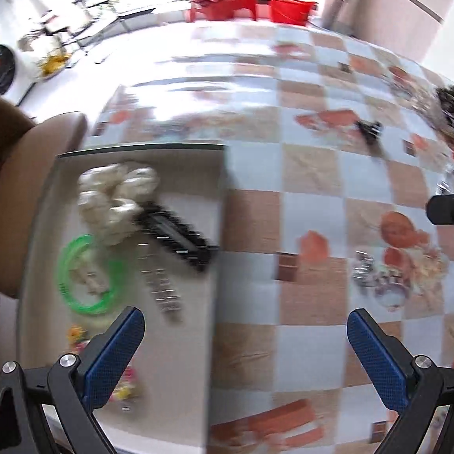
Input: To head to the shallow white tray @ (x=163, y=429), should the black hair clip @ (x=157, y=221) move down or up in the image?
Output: down
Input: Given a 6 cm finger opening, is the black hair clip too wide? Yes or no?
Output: No
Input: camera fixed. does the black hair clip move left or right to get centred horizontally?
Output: right
